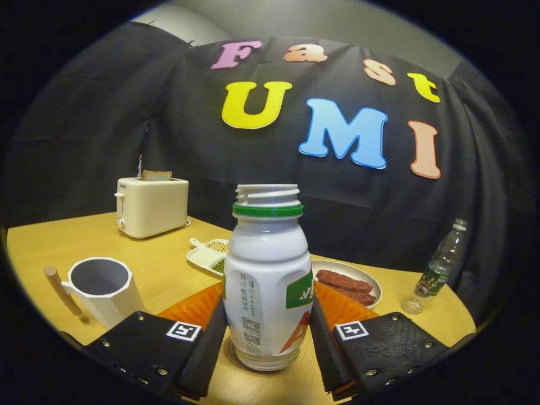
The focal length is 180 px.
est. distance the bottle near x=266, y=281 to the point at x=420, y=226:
757 millimeters.
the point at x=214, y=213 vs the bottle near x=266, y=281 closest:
The bottle near x=266, y=281.
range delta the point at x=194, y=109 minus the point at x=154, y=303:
586 millimeters.
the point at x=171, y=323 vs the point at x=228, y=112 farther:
The point at x=228, y=112.
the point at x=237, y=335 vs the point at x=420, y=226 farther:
The point at x=420, y=226.
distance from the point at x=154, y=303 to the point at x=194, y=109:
960 millimeters.
